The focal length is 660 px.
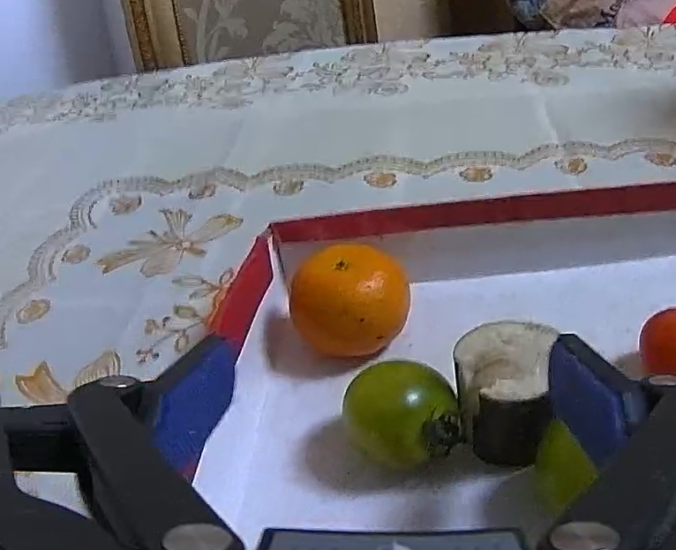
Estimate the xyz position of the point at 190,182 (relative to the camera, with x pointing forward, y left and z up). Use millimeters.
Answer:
(402, 92, 56)

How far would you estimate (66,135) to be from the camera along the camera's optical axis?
1.678 ft

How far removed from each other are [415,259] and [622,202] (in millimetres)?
90

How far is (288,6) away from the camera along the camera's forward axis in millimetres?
953

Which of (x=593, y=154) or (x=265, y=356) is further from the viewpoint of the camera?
(x=593, y=154)

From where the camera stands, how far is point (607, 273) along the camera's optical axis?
0.261m

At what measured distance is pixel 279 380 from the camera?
9.52 inches

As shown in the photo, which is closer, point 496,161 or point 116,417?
point 116,417

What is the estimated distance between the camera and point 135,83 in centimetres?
60.3

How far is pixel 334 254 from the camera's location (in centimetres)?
24.2

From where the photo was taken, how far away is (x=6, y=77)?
81.8 cm

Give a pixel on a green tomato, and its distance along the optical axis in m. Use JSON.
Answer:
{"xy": [400, 413], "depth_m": 0.188}

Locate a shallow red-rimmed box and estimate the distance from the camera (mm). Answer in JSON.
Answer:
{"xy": [576, 206], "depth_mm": 257}

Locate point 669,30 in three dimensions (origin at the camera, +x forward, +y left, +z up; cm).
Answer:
(53.4, -31.1, 22.4)

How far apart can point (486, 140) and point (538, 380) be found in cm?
24.0

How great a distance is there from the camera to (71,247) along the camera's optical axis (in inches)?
13.84

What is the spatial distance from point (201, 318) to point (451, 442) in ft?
0.439

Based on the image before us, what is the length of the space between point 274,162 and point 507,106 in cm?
16.3

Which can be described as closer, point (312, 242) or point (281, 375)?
point (281, 375)

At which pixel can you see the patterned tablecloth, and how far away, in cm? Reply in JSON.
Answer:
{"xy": [47, 166], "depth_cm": 46.0}
